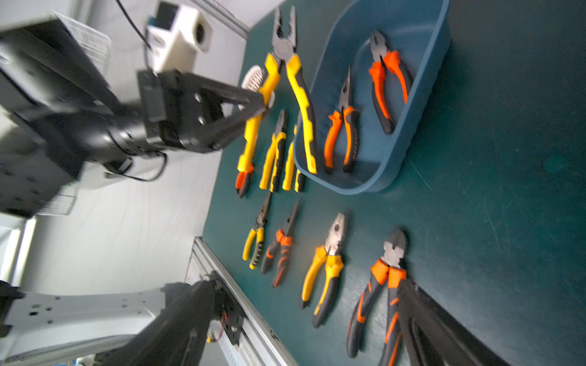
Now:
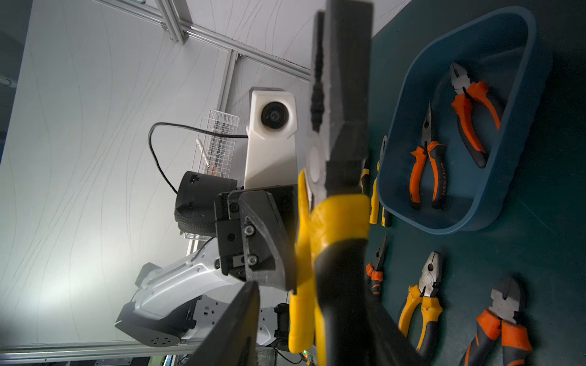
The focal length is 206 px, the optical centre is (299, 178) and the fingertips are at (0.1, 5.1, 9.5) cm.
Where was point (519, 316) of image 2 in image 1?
[402, 262]
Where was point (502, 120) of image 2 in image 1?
[411, 90]
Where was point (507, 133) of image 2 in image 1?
[414, 102]
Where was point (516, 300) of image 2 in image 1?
[402, 249]
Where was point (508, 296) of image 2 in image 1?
[396, 246]
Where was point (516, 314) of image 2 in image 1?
[401, 260]
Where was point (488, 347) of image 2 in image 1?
[377, 291]
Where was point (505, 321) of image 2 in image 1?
[392, 267]
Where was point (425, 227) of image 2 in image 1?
[336, 187]
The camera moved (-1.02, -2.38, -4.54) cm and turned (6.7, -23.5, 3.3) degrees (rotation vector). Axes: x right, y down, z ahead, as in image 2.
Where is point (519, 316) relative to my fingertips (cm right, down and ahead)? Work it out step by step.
In image 1: (402, 262)
Lens distortion: small
With the camera's turn undone = (402, 262) rotated by (-6.7, 23.5, -3.3) degrees = (570, 323)
Disparity in x = 570 - 519 = 51 px
Pixels from centre = 570 - 299 = 271 px
Depth = (focal length × move right - pixels from centre × move ahead) / disparity = (206 × (-1.02) - 271 × (-4.54)) / 51 = (-210.12 - (-1230.34)) / 51 = 1020.22 / 51 = 20.0 cm
Right of the camera ≈ 21.4 cm
Down from the camera ≈ 12.7 cm
Offset = (right, down, depth) - fingertips = (21.4, 12.7, 20.0) - (0.1, 5.1, 9.5) = (21.3, 7.6, 10.5) cm
Between the fingers? no
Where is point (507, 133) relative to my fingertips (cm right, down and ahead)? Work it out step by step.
In image 1: (414, 102)
Lens distortion: small
With the camera's turn undone = (414, 102) rotated by (-6.7, 23.5, -3.3) degrees = (551, 92)
Disparity in x = 551 - 507 = 44 px
Pixels from centre = 551 - 299 = 252 px
Depth = (focal length × move right - pixels from centre × move ahead) / disparity = (206 × (-1.02) - 252 × (-4.54)) / 44 = (-210.12 - (-1144.08)) / 44 = 933.96 / 44 = 21.2 cm
Right of the camera ≈ 21.5 cm
Down from the camera ≈ -4.3 cm
Offset = (right, down, depth) - fingertips = (21.5, -4.3, 21.2) - (0.1, 5.1, 9.5) = (21.4, -9.4, 11.7) cm
Between the fingers? no
